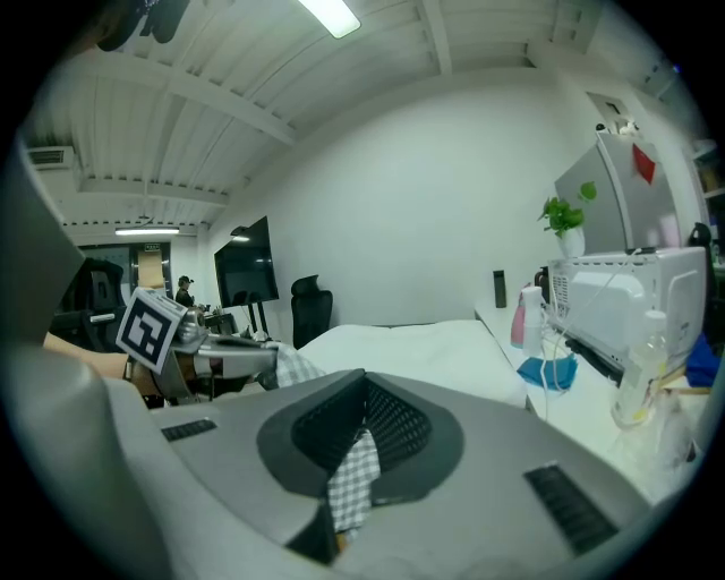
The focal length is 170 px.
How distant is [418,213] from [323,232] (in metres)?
0.818

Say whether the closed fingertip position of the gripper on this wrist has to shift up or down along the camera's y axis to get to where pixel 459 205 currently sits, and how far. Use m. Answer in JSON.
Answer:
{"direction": "up", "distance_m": 0.587}

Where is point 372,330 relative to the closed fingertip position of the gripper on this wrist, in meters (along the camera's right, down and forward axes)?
(0.037, 0.110, 0.546)

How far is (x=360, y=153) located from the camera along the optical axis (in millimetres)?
1198

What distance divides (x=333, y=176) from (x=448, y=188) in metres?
0.961

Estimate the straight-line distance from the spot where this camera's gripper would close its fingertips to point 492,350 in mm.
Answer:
396

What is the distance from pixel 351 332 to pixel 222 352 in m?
0.530

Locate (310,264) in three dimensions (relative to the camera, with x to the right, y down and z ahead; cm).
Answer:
(-50.0, -22.5, 155.3)

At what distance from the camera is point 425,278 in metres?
1.116

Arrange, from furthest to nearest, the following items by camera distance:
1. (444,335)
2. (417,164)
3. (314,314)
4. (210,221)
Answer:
(210,221), (314,314), (417,164), (444,335)

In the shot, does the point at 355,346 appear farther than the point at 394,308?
No

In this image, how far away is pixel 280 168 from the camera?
1.636 meters

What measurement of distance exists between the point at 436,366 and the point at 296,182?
6.396ft

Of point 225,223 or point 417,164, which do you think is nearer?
point 417,164

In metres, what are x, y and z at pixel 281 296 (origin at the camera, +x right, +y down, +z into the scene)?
(-0.923, 0.087, 1.793)

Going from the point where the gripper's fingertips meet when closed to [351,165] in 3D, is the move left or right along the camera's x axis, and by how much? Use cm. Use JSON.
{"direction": "left", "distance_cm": 9.8}

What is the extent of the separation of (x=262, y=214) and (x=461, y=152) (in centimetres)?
215.7

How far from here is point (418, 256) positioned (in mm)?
1117

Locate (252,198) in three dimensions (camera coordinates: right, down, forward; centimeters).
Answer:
(-153.8, -123.1, 193.6)

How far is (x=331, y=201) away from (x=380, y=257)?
68.0cm

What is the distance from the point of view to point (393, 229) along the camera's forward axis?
1.172 metres

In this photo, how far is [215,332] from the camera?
97.67 inches

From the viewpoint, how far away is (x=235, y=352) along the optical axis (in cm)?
15.9

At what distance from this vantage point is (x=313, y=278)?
4.600 feet

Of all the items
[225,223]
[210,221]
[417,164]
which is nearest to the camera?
[417,164]

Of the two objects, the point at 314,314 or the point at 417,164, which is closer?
the point at 417,164

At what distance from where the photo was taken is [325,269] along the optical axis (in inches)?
58.32
